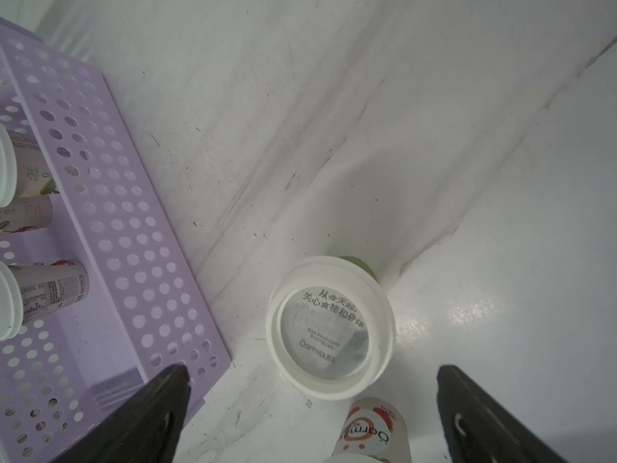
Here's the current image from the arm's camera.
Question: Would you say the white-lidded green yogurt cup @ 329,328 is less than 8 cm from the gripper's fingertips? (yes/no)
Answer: Yes

